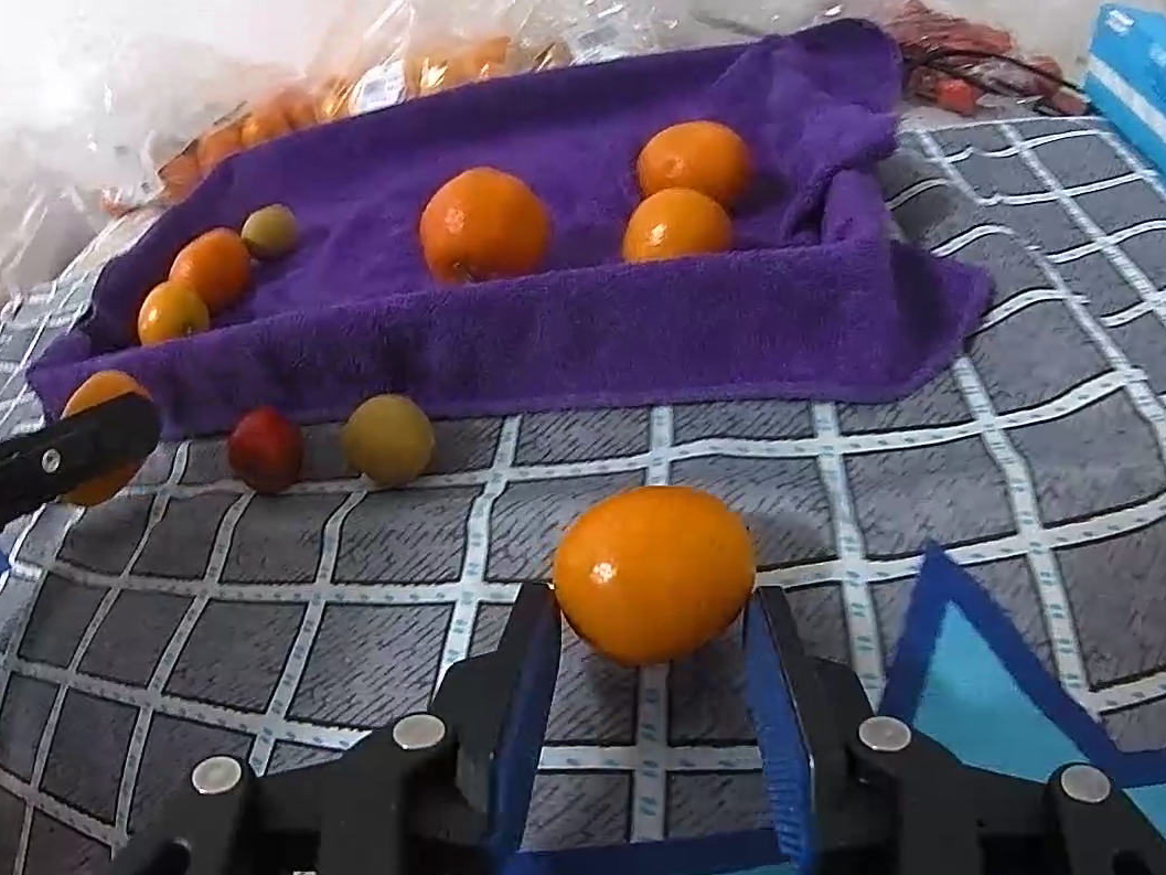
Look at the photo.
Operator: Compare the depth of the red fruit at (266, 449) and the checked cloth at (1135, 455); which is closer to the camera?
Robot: the checked cloth
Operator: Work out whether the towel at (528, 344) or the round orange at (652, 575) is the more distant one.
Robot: the towel
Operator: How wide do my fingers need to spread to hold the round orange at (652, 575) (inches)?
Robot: 1.4in
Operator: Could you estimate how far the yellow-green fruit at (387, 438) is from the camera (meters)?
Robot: 0.168m
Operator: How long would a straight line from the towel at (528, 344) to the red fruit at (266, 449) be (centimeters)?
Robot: 8.4cm
